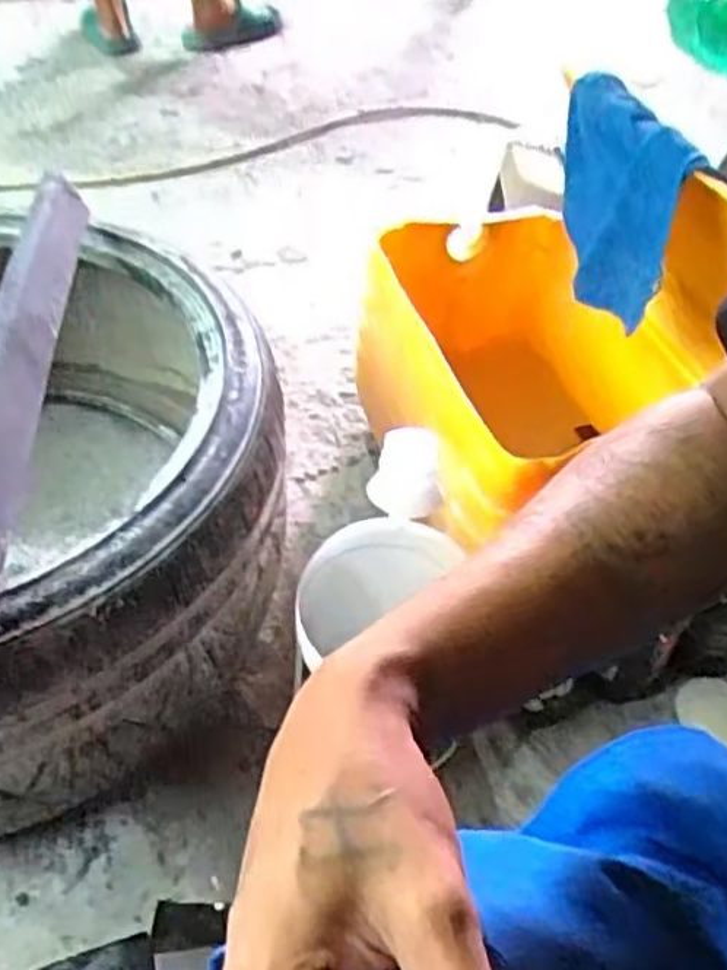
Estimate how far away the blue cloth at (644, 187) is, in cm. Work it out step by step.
Opposite edges: (626, 85), (626, 335)
Real size ≈ 20.6 cm
Size in pixels = 335 - 85 = 250 px
Focal length ≈ 870 px
Distance from the camera = focal length · real size / size in pixels = 870 · 20.6 / 250 = 71.7 cm
